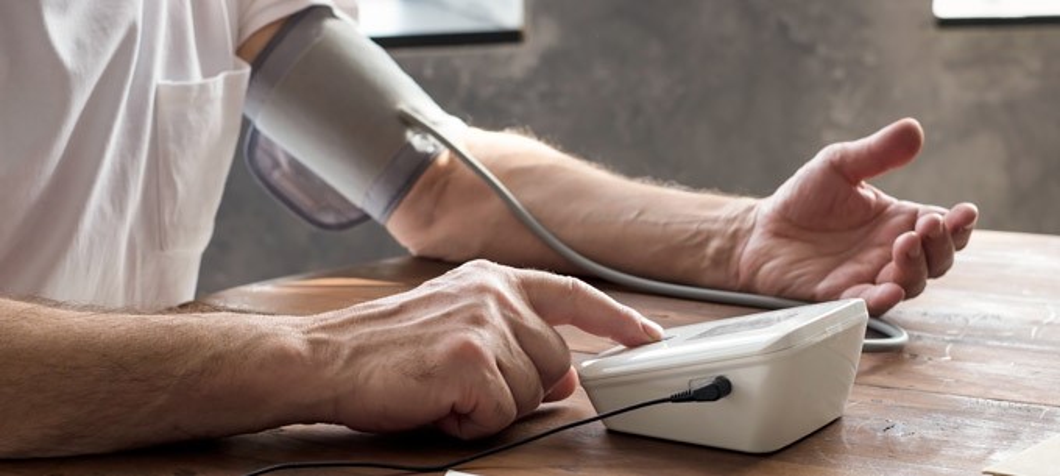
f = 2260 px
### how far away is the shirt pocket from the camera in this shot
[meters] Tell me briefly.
The depth of the shirt pocket is 1.6 meters.

